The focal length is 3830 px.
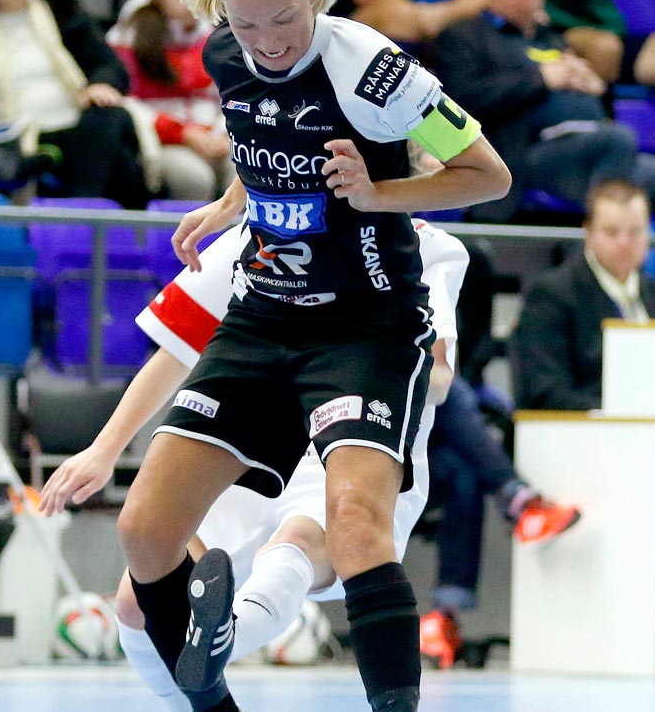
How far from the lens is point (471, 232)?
53.0ft

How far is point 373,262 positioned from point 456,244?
2.26m

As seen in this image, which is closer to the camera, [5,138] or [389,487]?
[389,487]

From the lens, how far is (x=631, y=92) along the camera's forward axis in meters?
21.0

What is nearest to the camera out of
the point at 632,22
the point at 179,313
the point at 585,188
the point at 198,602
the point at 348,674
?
the point at 198,602

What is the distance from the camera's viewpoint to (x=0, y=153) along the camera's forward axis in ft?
54.5

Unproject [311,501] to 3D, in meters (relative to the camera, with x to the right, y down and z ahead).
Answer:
(-0.04, 0.35, 9.24)

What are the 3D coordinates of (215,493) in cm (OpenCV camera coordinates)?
(-21, 26, 723)

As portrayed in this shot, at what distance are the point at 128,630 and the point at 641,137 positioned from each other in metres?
12.9

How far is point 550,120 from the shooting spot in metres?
18.4

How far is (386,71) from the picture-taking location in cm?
691

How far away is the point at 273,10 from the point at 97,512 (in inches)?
347

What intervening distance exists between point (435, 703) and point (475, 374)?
14.8ft

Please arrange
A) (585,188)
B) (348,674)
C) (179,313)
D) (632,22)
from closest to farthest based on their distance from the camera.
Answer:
(179,313), (348,674), (585,188), (632,22)

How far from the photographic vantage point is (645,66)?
2105 cm

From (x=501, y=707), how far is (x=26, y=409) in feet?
14.1

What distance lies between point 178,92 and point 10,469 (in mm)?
4062

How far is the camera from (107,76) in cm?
1770

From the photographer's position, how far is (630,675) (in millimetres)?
14918

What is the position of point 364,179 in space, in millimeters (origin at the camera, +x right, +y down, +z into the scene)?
(65, -310, 6720)

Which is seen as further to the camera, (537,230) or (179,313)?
(537,230)

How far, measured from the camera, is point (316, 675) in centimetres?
1436

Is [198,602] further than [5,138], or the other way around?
[5,138]
